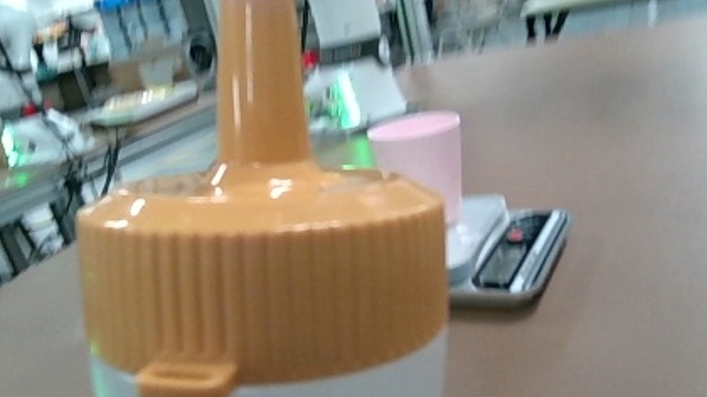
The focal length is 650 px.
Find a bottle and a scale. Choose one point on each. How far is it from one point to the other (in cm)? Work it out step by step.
Bottle: at (266, 291), depth ~ 7.5 cm
Scale: at (505, 249), depth ~ 51.0 cm
Gap across the image ~ 12.9 cm
Depth gap = 51.0 - 7.5 = 43.5 cm
Total distance = sqrt(gap across the image**2 + depth gap**2) = sqrt(12.9**2 + 43.5**2) = 45.4 cm
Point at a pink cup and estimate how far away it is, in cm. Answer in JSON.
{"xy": [414, 145], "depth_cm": 49.9}
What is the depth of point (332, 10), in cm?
108.3
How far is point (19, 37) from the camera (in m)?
1.589
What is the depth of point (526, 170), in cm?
74.1
